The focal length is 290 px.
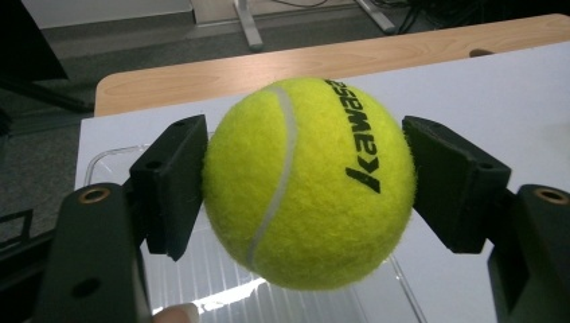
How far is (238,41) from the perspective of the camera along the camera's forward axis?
61.73 inches

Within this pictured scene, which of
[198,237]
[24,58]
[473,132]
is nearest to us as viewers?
[198,237]

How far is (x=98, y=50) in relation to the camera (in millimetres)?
1441

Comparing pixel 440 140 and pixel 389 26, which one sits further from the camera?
pixel 389 26

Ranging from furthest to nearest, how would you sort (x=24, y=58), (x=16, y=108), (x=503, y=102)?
(x=16, y=108) → (x=24, y=58) → (x=503, y=102)

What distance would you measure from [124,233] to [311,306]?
0.179 meters

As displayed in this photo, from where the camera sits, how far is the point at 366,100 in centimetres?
7.3

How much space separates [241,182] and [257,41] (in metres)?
1.568

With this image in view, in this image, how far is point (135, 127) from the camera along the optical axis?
0.300 metres

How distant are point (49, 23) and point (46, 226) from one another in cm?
119.8

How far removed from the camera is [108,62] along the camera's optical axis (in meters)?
1.395

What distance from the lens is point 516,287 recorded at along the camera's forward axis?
64mm

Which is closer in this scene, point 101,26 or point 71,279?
point 71,279

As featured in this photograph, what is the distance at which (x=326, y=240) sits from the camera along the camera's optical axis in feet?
0.204

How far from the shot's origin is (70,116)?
1183mm

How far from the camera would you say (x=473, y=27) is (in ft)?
1.642

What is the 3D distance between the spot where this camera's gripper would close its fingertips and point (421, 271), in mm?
180

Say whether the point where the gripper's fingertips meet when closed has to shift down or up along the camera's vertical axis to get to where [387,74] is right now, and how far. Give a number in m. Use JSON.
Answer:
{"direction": "up", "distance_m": 0.107}

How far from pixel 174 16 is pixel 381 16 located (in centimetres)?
121.3

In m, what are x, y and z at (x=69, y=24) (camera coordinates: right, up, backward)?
(-1.146, 0.726, -1.537)

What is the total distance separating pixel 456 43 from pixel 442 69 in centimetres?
12.4

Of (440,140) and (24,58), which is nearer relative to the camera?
(440,140)

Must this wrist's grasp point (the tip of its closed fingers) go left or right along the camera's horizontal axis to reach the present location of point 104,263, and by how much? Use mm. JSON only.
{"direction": "left", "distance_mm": 38}

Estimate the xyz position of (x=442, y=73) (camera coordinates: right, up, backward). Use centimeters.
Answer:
(20.8, 11.6, -38.2)

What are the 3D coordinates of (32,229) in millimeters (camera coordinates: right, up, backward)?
(-793, -213, -910)

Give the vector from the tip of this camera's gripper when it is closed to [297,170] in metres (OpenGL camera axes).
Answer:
(-0.002, -0.006, 0.047)

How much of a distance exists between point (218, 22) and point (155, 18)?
353 mm
